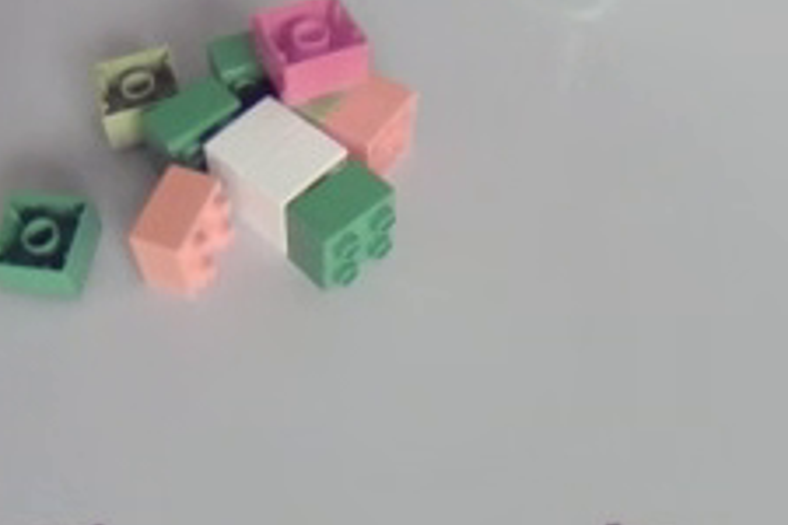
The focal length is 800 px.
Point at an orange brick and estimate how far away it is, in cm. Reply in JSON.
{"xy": [180, 232], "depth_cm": 24.7}
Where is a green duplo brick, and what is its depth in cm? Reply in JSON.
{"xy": [180, 120], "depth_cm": 26.7}
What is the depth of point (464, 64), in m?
0.33
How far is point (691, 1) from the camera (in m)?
0.36
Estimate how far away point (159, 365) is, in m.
0.26
